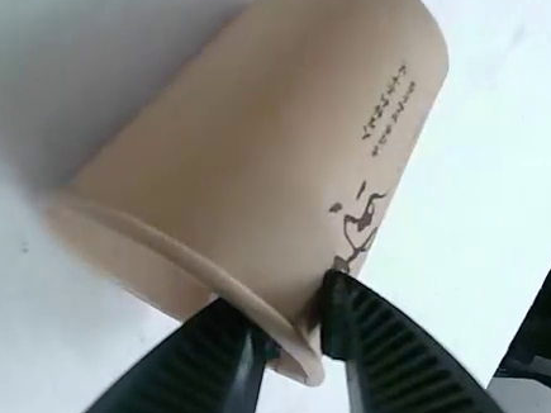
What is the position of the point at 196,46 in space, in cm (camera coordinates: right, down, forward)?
(-2.6, -5.5, 20.2)

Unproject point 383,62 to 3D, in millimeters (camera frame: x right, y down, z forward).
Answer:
(30, -40, 159)

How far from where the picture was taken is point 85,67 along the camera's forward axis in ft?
0.590

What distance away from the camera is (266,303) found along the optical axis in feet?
0.395

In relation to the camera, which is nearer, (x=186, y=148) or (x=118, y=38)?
(x=186, y=148)

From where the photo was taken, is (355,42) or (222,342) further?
(355,42)

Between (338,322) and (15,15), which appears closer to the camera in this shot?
(338,322)

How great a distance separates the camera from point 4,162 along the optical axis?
172 mm

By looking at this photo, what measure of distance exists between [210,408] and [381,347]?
0.033m

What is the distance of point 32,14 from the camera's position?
167 mm

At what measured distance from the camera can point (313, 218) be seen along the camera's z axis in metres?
0.132

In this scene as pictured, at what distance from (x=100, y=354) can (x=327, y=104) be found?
0.125 meters

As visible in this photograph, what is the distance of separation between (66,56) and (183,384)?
11.4 cm

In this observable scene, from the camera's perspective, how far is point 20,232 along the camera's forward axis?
0.589ft

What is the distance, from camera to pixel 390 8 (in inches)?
6.33

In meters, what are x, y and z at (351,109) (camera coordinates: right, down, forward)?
(0.020, -0.026, 0.150)

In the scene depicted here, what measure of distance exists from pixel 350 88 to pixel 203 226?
0.195 ft

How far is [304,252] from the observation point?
5.08 inches

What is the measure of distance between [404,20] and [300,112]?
0.155 ft

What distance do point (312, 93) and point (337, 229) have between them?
0.118 ft

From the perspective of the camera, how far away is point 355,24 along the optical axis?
0.519 feet
